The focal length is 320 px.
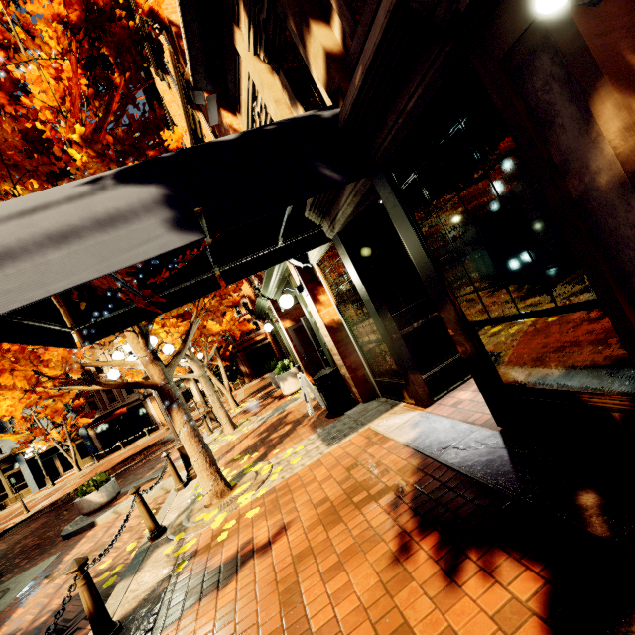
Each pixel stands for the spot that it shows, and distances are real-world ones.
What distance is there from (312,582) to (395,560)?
2.42 feet

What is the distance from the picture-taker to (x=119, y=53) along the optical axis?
5.71m

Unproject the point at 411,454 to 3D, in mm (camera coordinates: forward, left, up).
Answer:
(3781, -1117, -1637)

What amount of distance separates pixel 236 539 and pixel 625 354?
4.26m

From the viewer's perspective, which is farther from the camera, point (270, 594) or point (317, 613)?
point (270, 594)

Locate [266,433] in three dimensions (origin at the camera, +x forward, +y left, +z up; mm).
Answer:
(8227, 1324, -2995)

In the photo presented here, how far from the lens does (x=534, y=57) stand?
5.88 feet

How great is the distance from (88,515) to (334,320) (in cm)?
895

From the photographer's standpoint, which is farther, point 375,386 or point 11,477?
point 11,477

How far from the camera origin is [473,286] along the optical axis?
2.94 metres

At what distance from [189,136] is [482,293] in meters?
11.2

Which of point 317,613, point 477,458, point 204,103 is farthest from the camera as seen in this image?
point 204,103

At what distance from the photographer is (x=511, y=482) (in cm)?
257

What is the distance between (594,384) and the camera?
2346 millimetres

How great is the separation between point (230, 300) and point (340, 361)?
1125cm

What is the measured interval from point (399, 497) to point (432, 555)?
2.68ft

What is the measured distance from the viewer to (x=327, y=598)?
7.83ft

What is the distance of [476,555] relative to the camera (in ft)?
7.04

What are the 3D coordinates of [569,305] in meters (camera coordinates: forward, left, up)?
(2.22, -1.76, 0.09)

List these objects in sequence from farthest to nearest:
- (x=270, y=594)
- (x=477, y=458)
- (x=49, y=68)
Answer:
1. (x=49, y=68)
2. (x=477, y=458)
3. (x=270, y=594)

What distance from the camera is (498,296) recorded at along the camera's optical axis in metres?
2.74

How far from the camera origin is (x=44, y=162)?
390cm

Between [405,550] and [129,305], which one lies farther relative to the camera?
[129,305]
